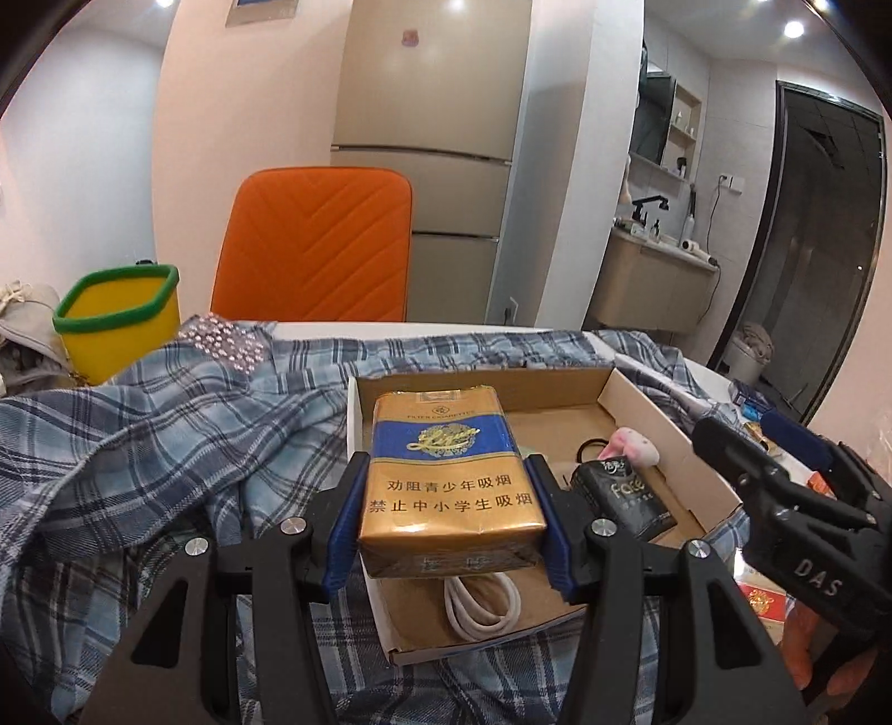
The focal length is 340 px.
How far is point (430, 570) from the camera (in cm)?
8.5
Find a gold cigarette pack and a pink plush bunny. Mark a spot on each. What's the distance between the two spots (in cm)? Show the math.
Gold cigarette pack: at (450, 497), depth: about 9.1 cm
Pink plush bunny: at (627, 441), depth: about 23.3 cm
Gap across the image: about 14.0 cm
Depth gap = 23.3 - 9.1 = 14.2 cm
Straight-line distance = sqrt(gap across the image^2 + depth gap^2) = sqrt(14.0^2 + 14.2^2) = 19.9 cm
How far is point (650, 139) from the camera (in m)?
1.251
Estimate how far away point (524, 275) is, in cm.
137.2
